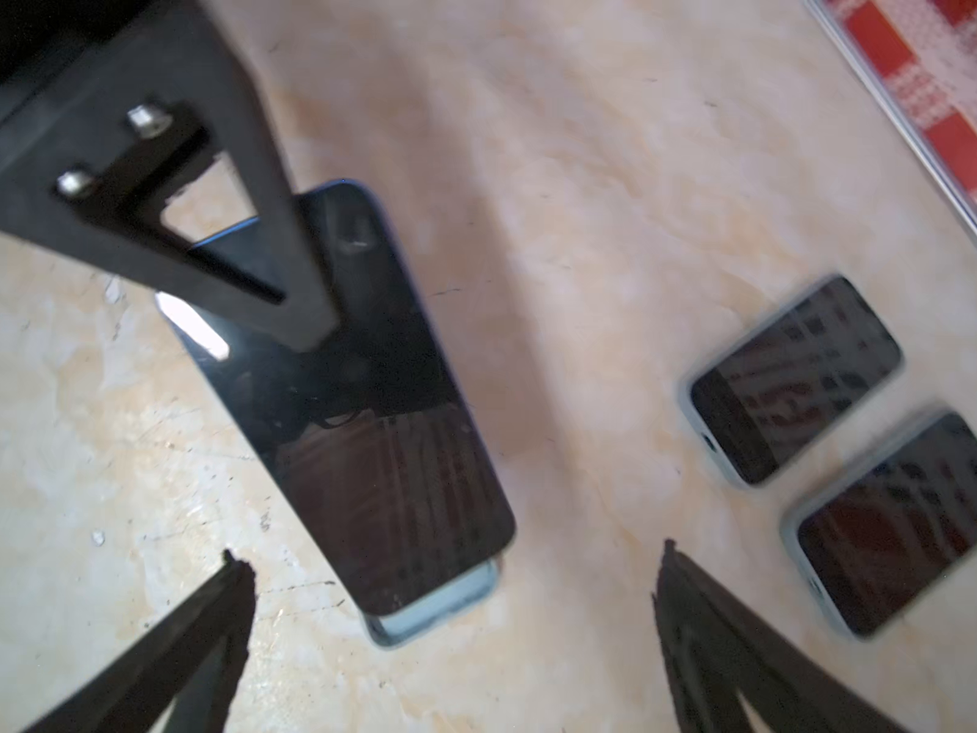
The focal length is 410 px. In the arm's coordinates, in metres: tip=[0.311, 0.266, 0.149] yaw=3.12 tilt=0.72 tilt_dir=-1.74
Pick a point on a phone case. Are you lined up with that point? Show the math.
Phone case: pixel (770, 319)
Going straight down, the gripper lands at: (428, 541)
Error right in the image ≈ 0.223 m
Error up in the image ≈ 0.111 m
Image right, in the arm's axes = (cos(yaw), sin(yaw)) = (cos(3.12), sin(3.12)) = (-1.000, 0.022)
Image up, in the arm's axes = (-sin(yaw), cos(yaw)) = (-0.022, -1.000)
Move = error right × image right + error up × image up = 0.223 × (-1.000, 0.022) + 0.111 × (-0.022, -1.000) = (-0.225, -0.106) m
Target = tip + move = (0.311, 0.266) + (-0.225, -0.106) = (0.086, 0.160) m
Distance to move = √((-0.225)² + (-0.106)²) = 0.249 m
Lined up (within 0.02 m)? 0.249 ≥ 0.02, so no
